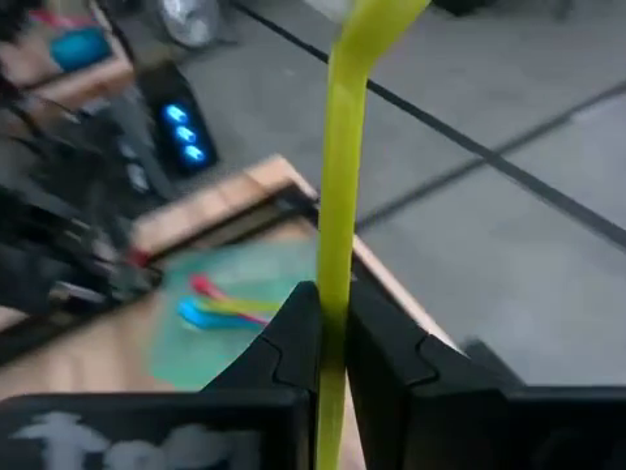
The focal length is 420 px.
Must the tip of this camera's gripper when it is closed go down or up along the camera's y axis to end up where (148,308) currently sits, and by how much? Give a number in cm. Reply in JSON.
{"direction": "down", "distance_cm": 9.6}

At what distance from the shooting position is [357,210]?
6.301ft

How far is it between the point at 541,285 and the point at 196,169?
171.8cm

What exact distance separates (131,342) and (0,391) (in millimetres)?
198

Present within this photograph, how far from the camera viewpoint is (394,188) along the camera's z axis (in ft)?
6.50

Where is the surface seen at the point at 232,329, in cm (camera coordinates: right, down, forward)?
(-11.2, 13.2, 59.1)

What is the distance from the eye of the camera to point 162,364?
1.843 feet

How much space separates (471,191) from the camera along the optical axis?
187.3cm

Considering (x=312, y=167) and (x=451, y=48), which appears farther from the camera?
(x=451, y=48)

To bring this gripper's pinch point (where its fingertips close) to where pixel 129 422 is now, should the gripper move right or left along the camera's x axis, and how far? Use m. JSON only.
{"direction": "left", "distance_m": 0.021}

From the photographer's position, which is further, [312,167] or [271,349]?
[312,167]

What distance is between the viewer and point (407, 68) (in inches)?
107.58

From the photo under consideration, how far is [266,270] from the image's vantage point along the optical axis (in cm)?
63.9

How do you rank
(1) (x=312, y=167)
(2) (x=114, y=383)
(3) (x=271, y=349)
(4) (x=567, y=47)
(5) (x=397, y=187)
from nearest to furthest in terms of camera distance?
(3) (x=271, y=349) < (2) (x=114, y=383) < (5) (x=397, y=187) < (1) (x=312, y=167) < (4) (x=567, y=47)

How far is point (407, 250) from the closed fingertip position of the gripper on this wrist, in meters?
1.65

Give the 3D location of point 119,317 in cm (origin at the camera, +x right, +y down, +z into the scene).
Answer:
(-29.9, 12.8, 64.4)

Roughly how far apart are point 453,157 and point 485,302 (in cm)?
83.0

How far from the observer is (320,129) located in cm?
244.0

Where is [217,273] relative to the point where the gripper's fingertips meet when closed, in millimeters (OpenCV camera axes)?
(-152, 40, 530)

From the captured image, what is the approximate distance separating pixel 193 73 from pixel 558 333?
302.1 centimetres

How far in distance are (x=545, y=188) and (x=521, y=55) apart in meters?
1.19

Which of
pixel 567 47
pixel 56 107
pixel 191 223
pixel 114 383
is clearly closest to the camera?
pixel 114 383

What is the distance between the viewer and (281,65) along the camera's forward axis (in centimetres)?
310.0

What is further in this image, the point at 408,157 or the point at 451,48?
the point at 451,48

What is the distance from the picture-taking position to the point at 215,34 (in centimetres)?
341.9

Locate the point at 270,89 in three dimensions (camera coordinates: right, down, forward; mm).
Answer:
(-292, -996, 2893)

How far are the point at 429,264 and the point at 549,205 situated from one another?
0.56 metres
